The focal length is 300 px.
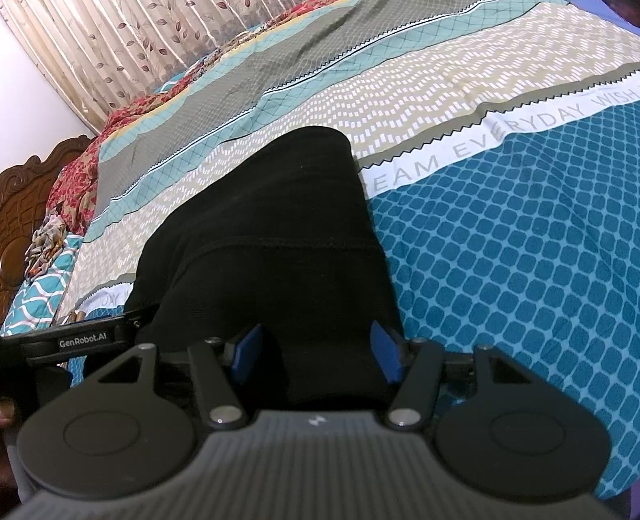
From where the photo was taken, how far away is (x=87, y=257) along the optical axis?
2.144 feet

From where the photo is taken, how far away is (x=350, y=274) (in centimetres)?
14.0

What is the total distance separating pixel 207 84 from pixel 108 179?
0.43m

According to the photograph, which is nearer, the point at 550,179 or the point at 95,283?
the point at 550,179

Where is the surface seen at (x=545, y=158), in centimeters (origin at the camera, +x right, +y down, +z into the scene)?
(14.3, -6.3, 14.2)

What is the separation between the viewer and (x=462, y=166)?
7.12 inches

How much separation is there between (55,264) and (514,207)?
1.04 m

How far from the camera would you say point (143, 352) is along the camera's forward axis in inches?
2.96

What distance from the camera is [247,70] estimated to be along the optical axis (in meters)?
0.59

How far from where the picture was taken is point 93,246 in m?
0.68

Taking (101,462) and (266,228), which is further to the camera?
(266,228)

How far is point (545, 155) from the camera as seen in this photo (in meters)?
0.14

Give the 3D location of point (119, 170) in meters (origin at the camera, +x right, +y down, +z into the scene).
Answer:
(-0.607, -0.268, 0.732)

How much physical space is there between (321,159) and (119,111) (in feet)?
4.32

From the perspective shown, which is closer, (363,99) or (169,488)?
(169,488)

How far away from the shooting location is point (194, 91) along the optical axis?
0.68 m

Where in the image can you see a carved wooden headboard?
[21, 206]

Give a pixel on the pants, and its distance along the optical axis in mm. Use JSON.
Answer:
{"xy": [273, 238], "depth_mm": 148}

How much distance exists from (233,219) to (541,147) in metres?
0.20
